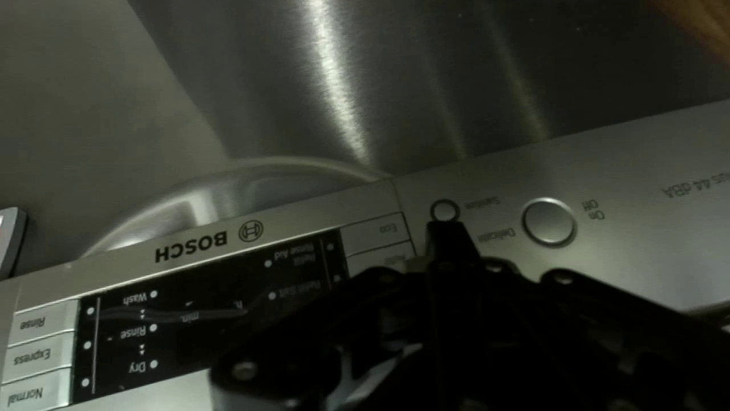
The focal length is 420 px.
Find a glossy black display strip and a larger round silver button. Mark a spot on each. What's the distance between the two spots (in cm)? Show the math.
Glossy black display strip: pixel (193, 319), depth ~ 17.7 cm
Larger round silver button: pixel (548, 221), depth ~ 18.1 cm
Difference across the image ~ 15.8 cm
Depth difference = 18.1 - 17.7 = 0.4 cm
Distance = sqrt(difference across the image**2 + depth difference**2) = sqrt(15.8**2 + 0.4**2) = 15.8 cm
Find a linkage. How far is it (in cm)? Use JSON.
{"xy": [307, 325], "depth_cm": 9.9}
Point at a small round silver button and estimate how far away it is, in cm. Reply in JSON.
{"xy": [444, 210], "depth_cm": 18.7}
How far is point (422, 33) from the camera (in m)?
0.29
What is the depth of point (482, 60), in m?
0.27
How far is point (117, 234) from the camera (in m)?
0.23
